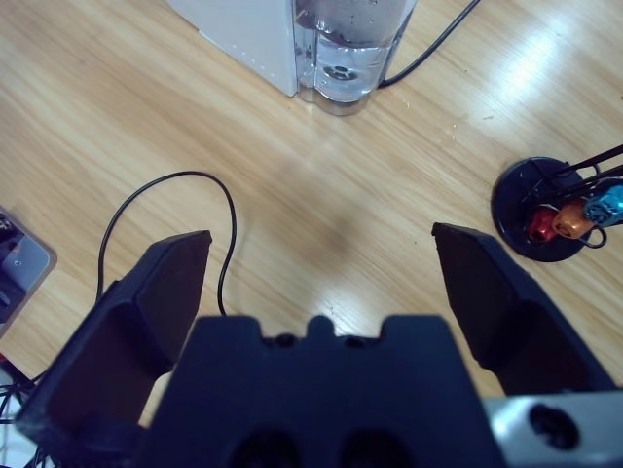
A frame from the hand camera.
1. How distant is point column 74, row 17 from point column 386, row 251, in inches? Number only.
16.9
2. Point column 13, row 106 or point column 483, row 259: which one is farther away from the camera?
point column 13, row 106
3. What's the range from the camera to point column 74, row 17, in inches? Number only.
12.0
4. camera to point column 572, row 176 distance pls
Give it in inches. Number only.
11.7
5. distance camera point column 152, row 72
Give it in inches. Number only.
11.9
6. Camera distance of point column 64, row 159, in inches? Number only.
11.4
7. Compute the depth of point column 386, row 251 in camera coordinates. Give it in inches. Number only.
11.6
